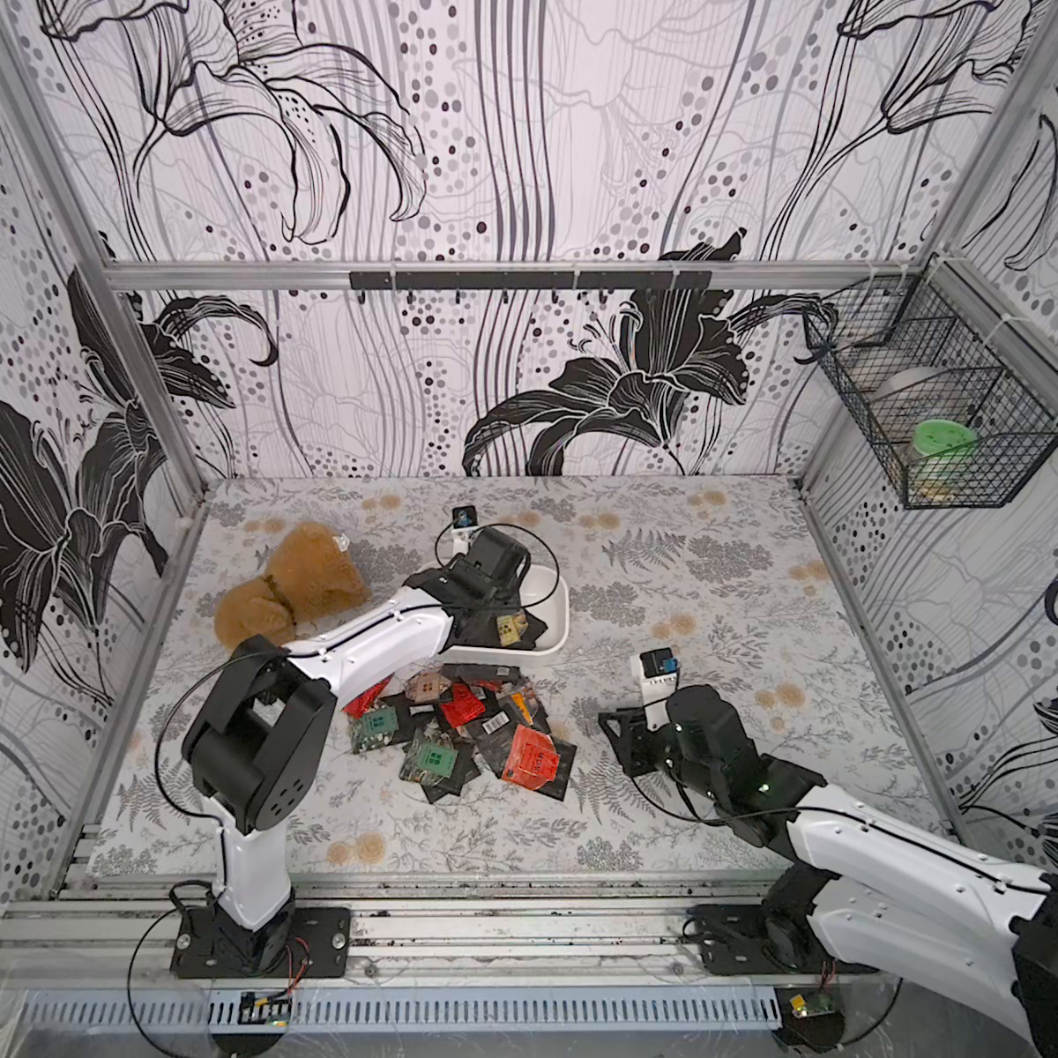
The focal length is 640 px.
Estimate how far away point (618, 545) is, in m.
1.140
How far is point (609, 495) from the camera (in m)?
1.223
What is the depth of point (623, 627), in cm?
103.6
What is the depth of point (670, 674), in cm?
75.8
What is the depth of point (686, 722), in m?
0.653
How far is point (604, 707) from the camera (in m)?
0.942
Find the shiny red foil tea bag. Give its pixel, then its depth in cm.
(365, 700), 93.1 cm
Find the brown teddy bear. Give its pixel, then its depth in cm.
(312, 573), 96.9 cm
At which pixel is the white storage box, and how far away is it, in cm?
(544, 590), 107.7 cm
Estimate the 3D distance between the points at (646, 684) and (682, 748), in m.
0.104
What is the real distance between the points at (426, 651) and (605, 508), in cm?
66.1
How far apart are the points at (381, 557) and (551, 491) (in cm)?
35.1
